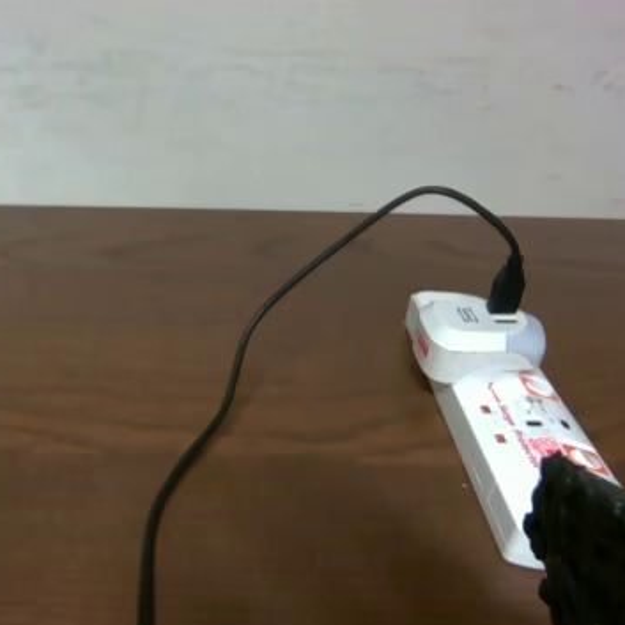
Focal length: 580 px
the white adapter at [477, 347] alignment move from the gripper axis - right 13.8 centimetres and down 7.9 centimetres
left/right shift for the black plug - right 15.9 centimetres
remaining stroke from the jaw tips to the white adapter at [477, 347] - 21.6 centimetres
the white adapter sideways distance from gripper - right 13.8 centimetres
